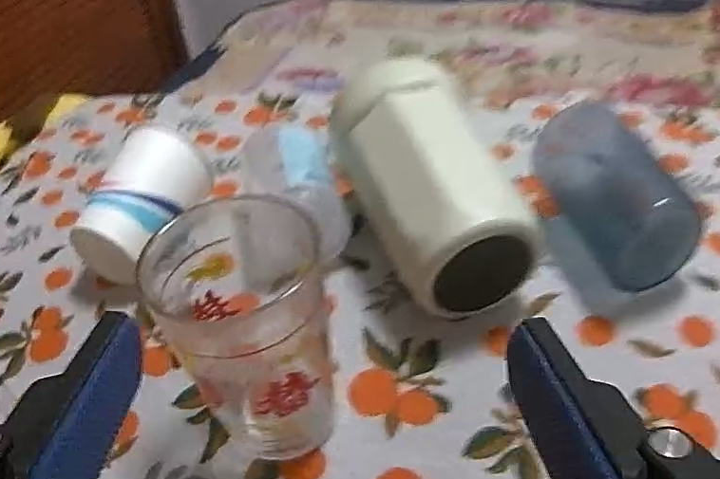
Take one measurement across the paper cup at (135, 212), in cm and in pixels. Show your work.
Real size ≈ 10.1 cm
Edge pixels: (95, 274), (185, 139)
Apparent size = √((185 - 95)² + (274 - 139)²) = 162 px
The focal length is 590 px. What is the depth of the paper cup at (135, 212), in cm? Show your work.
Distance from the camera = focal length · real size / apparent size = 590 · 10.1 / 162 = 36.8 cm
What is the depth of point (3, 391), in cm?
27.6
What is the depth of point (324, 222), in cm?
31.4
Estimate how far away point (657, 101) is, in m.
0.932
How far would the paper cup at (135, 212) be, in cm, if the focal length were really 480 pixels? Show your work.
Distance from the camera = focal length · real size / apparent size = 480 · 10.1 / 162 = 29.9 cm
